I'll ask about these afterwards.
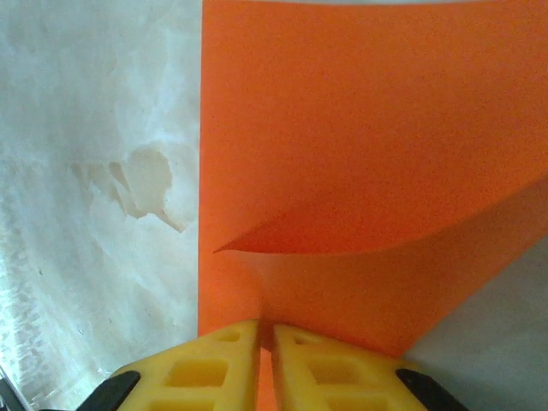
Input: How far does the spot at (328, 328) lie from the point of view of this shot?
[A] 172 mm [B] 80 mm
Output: B
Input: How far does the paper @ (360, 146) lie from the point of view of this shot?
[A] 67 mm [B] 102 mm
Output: A
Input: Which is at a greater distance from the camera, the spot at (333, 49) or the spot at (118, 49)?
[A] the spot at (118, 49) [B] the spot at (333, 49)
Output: A
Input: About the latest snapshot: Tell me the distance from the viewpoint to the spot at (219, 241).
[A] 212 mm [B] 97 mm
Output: B
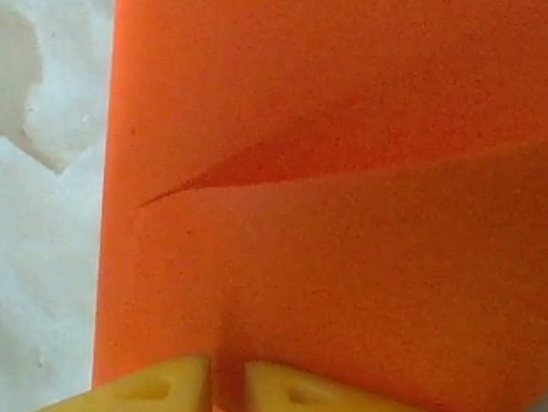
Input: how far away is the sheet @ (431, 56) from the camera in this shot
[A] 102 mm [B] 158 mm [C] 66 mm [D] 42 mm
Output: C
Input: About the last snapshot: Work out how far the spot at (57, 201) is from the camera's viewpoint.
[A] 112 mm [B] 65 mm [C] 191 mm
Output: A
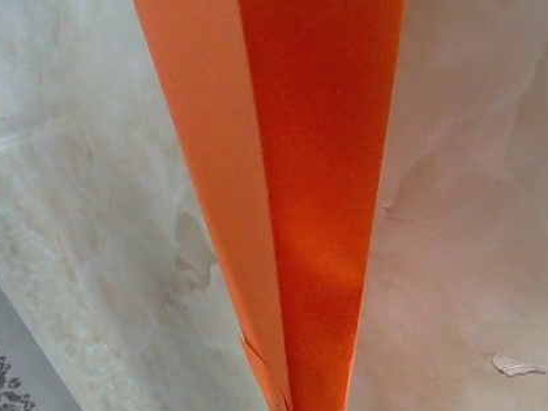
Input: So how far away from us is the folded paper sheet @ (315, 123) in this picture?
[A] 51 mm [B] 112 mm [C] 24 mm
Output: B
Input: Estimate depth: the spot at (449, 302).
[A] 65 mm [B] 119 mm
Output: B
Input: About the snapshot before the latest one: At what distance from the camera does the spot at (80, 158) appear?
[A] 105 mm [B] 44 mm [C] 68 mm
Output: A
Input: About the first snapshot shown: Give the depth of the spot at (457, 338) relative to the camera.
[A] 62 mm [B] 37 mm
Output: A
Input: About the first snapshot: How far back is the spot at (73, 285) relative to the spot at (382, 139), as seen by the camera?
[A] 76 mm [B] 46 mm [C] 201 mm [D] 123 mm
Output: D
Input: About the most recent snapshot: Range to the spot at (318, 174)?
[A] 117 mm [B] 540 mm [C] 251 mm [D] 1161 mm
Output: A
